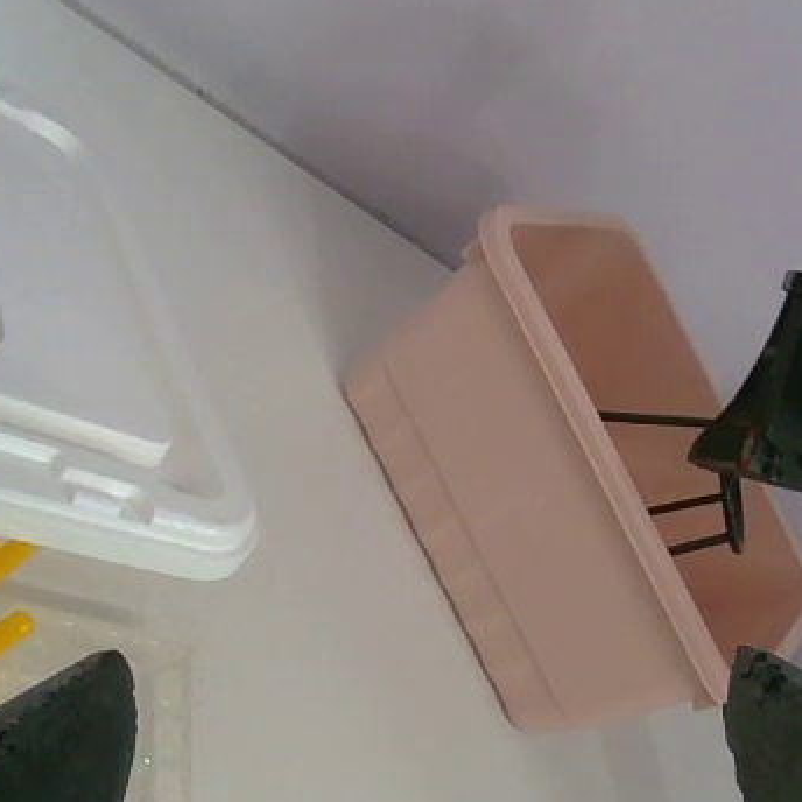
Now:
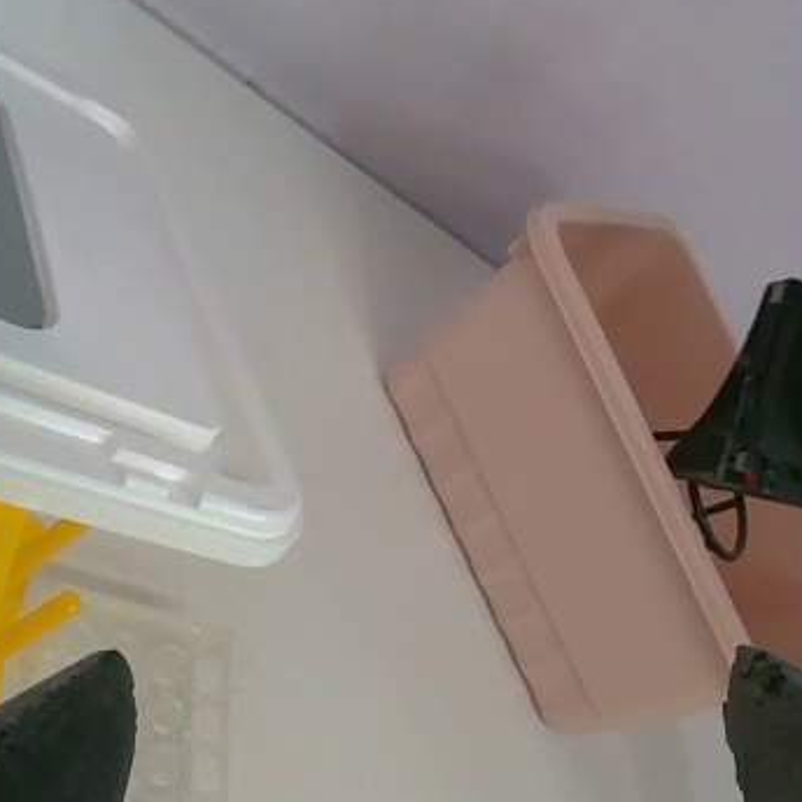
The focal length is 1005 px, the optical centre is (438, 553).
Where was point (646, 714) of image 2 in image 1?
[612, 712]
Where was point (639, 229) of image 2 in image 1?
[593, 230]
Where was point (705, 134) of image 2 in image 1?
[656, 134]
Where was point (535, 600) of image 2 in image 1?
[498, 602]
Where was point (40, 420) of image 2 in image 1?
out of view
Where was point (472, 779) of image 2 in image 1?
[440, 783]
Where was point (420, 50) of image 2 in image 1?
[370, 55]
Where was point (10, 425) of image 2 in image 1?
out of view
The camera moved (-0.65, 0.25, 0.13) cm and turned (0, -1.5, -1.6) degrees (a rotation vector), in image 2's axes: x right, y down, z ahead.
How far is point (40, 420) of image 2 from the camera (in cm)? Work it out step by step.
Same point in image 1: out of view, so can't triangulate
Depth by eye ≈ 28.0 cm
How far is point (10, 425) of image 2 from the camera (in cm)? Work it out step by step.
Same point in image 1: out of view, so can't triangulate
Depth by eye ≈ 27.2 cm
